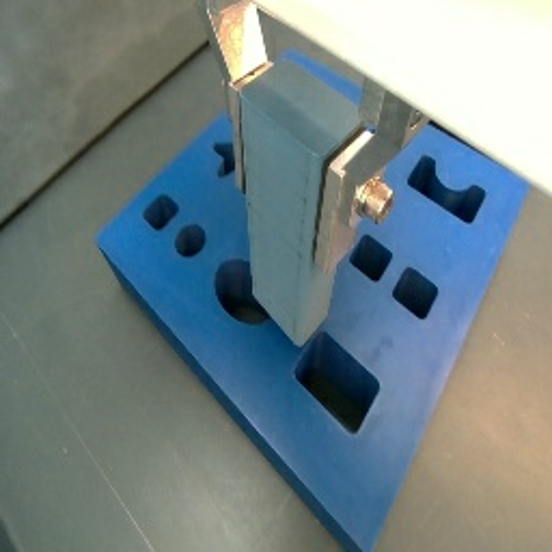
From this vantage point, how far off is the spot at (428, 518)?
20.4 centimeters
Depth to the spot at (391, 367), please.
19.3 centimeters
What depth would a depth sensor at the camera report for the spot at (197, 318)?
21.3 centimeters
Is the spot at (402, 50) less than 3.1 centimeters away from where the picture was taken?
nope
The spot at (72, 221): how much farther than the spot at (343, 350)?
11.9 centimeters
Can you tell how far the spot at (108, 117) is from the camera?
36.7 centimeters
